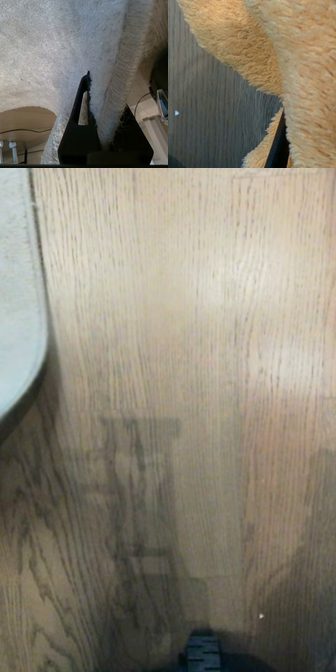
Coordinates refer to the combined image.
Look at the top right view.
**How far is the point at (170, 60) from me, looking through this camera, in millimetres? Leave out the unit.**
477

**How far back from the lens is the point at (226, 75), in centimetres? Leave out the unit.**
46.1

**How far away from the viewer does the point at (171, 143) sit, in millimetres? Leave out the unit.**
527

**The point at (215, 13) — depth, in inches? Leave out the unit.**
3.7

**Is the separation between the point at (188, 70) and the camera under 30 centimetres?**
No

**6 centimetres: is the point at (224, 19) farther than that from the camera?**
Yes

